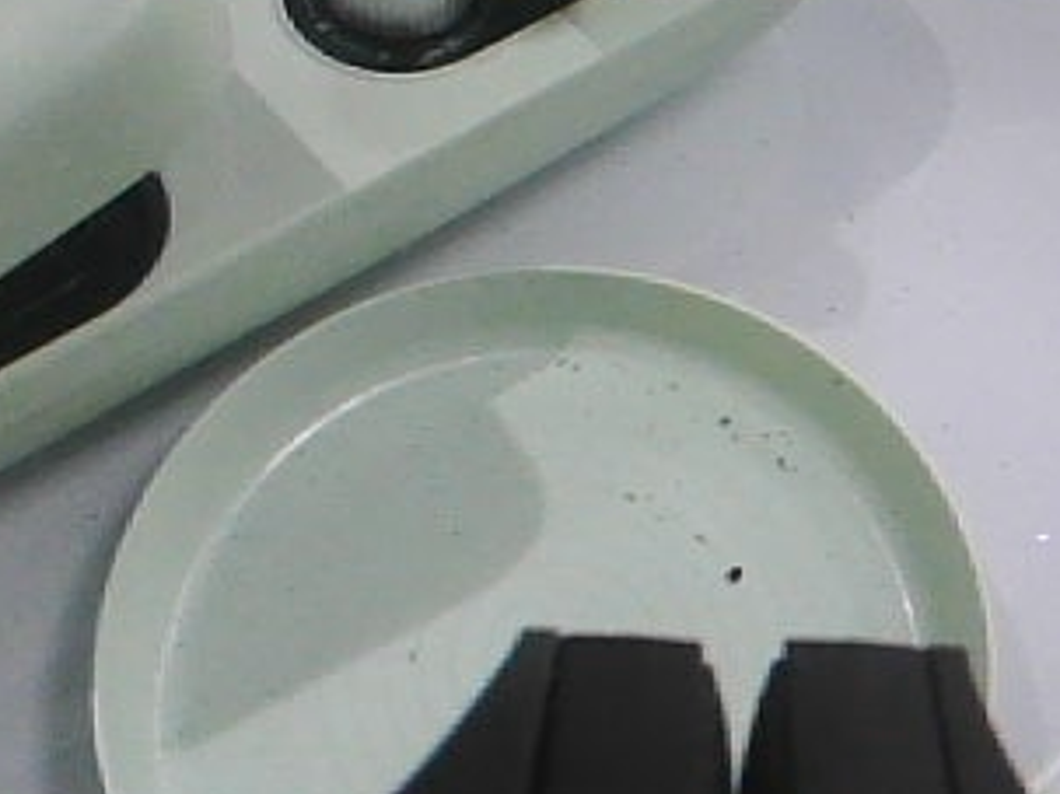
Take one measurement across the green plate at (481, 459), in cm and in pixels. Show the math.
Physical size ≈ 18.0 cm
Edges: (97, 688), (888, 418)
Size in pixels = √((888 − 97)² + (688 − 418)²) = 836 px
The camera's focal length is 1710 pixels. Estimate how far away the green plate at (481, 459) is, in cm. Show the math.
Depth = focal length × physical size ÷ size in pixels = 1710 × 18.0 ÷ 836 = 36.8 cm
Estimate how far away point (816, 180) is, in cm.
46.3
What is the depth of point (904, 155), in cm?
47.2
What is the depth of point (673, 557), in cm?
39.0
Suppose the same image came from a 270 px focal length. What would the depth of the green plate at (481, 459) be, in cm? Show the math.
Depth = focal length × physical size ÷ size in pixels = 270 × 18.0 ÷ 836 = 5.8 cm
